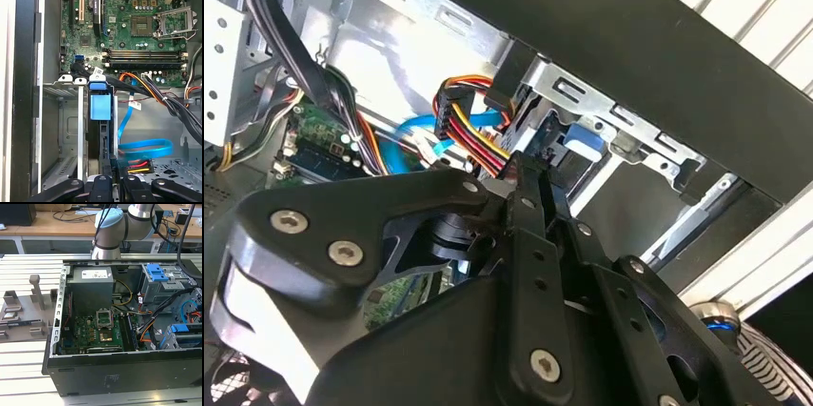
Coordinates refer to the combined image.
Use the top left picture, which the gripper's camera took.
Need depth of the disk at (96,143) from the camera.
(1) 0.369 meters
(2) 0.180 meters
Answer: (2)
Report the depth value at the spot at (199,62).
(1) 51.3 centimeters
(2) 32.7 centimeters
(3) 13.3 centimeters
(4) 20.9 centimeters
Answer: (2)
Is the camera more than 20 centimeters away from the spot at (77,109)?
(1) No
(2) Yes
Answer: (2)
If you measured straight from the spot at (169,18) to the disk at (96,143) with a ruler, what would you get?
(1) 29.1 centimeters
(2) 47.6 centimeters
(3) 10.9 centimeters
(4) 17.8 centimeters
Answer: (1)
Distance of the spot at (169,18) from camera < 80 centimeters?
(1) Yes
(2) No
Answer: (1)
